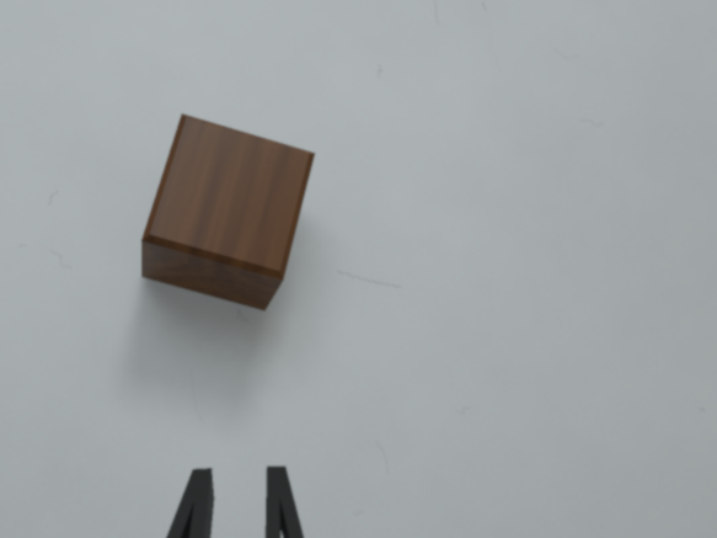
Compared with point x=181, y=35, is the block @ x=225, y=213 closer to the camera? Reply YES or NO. YES
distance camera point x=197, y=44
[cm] 23.2
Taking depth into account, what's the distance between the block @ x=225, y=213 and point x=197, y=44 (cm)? 7.2
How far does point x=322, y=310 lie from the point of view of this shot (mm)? 218
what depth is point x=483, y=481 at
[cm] 21.6
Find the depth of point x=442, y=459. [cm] 21.5
